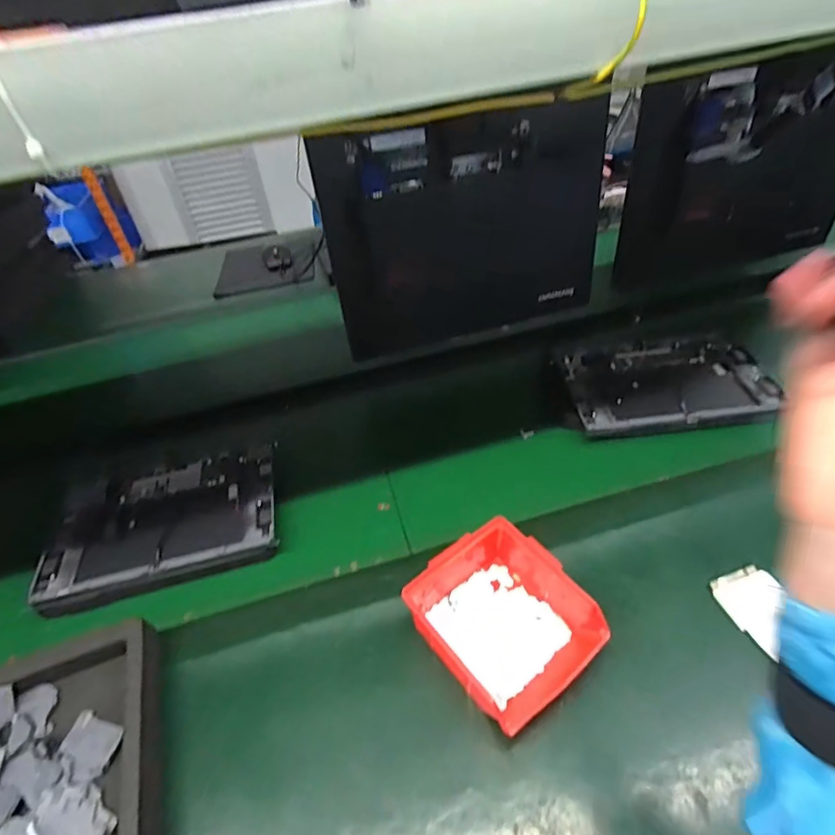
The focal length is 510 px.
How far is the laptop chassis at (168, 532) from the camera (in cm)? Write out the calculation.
Endpoints: (37, 561), (274, 494)
Real size ≈ 28.6 cm
Size in pixels = √((274 - 37)² + (561 - 494)²) = 246 px
Distance from the camera = focal length × real size / size in pixels = 510 × 28.6 / 246 = 59.3 cm
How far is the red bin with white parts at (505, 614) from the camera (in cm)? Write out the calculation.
Endpoints: (441, 551), (565, 690)
Real size ≈ 16.4 cm
Size in pixels = √((565 - 441)² + (690 - 551)²) = 186 px
Distance from the camera = focal length × real size / size in pixels = 510 × 16.4 / 186 = 45.0 cm
